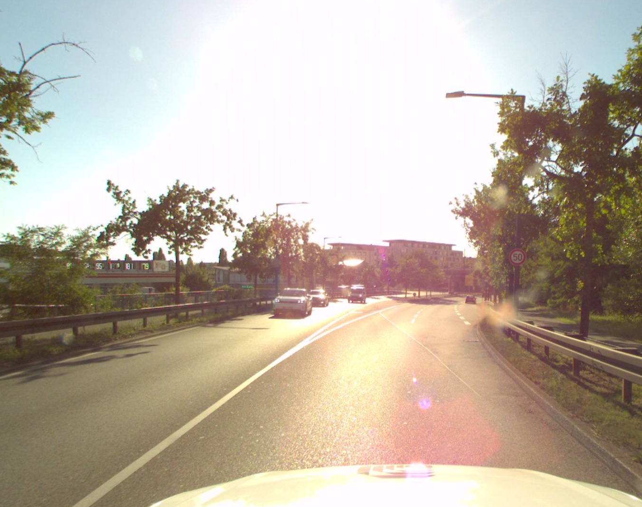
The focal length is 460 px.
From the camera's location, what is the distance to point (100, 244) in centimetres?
2002

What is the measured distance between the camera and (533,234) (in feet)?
55.2

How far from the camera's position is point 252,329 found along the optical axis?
1786cm

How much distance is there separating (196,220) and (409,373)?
584 inches

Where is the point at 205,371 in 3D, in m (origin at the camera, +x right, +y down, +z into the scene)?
(-2.10, 2.21, 8.94)

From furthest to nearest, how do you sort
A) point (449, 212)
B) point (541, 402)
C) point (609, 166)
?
1. point (449, 212)
2. point (609, 166)
3. point (541, 402)

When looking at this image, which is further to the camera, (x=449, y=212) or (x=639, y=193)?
(x=449, y=212)

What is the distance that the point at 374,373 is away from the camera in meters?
8.46

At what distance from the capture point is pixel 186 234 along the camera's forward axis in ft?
73.3

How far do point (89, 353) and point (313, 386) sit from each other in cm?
670

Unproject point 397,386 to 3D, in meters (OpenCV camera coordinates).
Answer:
(1.29, 2.17, 7.38)

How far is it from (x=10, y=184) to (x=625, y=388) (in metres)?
13.1

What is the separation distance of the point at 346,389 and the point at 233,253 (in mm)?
28309

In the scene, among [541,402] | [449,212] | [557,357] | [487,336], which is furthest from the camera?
[449,212]

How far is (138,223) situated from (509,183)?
1705cm

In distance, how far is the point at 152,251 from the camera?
1996cm

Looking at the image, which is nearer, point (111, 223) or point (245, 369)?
point (245, 369)

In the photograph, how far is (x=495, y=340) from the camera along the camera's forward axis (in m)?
13.0

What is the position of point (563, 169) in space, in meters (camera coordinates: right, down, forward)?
(4.43, -1.52, 8.00)

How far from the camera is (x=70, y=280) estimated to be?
64.9ft

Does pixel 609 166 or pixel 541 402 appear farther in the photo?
pixel 609 166

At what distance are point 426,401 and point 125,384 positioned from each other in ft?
15.9

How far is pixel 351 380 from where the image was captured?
26.1ft
